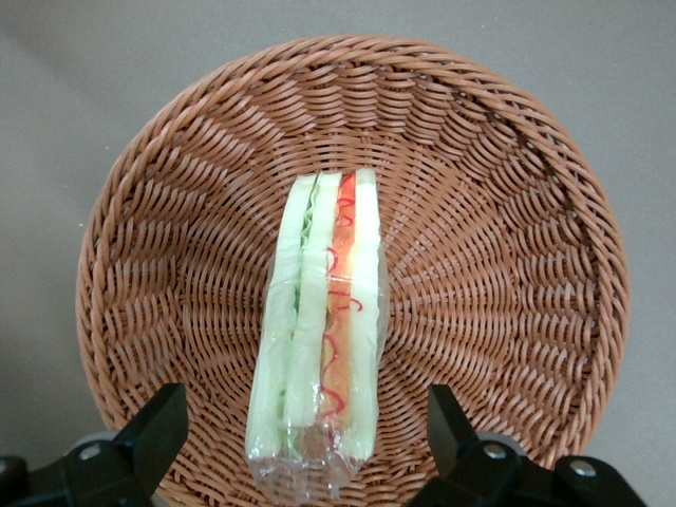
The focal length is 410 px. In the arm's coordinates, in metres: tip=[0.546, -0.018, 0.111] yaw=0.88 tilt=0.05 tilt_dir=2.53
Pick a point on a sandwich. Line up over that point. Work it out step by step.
Sandwich: at (320, 330)
Going straight down, the gripper lands at: (310, 390)
Gap right in the image ~ 0.004 m
Gap up in the image ~ 0.023 m
Image right, in the arm's axes = (cos(yaw), sin(yaw)) = (cos(0.88), sin(0.88)) = (0.637, 0.771)
Image up, in the arm's axes = (-sin(yaw), cos(yaw)) = (-0.771, 0.637)
Move = gap right * image right + gap up * image up = 0.004 * (0.637, 0.771) + 0.023 * (-0.771, 0.637) = (-0.015, 0.018) m
New position = tip + move = (0.546, -0.018) + (-0.015, 0.018) = (0.531, 0.000) m
Length of the move = sqrt((-0.015)**2 + 0.018**2) = 0.023 m
Lined up already (within 0.02 m)? 0.023 >= 0.02, so no
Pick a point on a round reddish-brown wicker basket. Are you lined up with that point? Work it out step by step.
Round reddish-brown wicker basket: at (507, 211)
Going straight down, the gripper lands at: (310, 390)
Gap right in the image ~ 0.115 m
Gap up in the image ~ 0.070 m
Image right, in the arm's axes = (cos(yaw), sin(yaw)) = (cos(0.88), sin(0.88)) = (0.637, 0.771)
Image up, in the arm's axes = (-sin(yaw), cos(yaw)) = (-0.771, 0.637)
Move = gap right * image right + gap up * image up = 0.115 * (0.637, 0.771) + 0.070 * (-0.771, 0.637) = (0.019, 0.133) m
New position = tip + move = (0.546, -0.018) + (0.019, 0.133) = (0.565, 0.115) m
Length of the move = sqrt(0.019**2 + 0.133**2) = 0.134 m
Lined up (within 0.02 m)? 0.134 >= 0.02, so no
